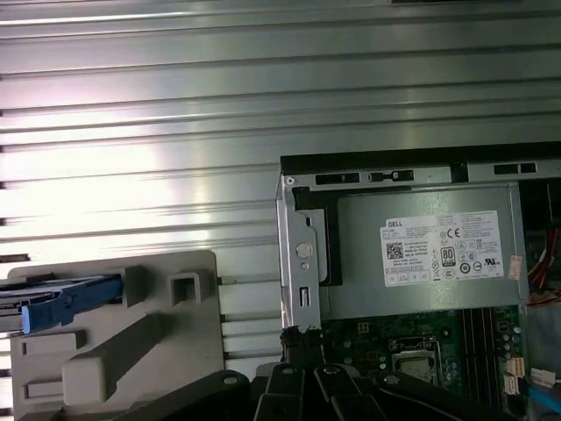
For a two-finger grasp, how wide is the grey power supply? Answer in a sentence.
I'd put it at 7.8 centimetres.
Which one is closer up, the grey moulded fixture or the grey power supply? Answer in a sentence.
It looks like the grey power supply is nearer.
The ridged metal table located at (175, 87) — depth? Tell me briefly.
Approximately 38.1 centimetres.
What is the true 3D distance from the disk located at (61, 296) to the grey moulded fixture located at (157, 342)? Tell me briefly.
Close to 13.9 centimetres.
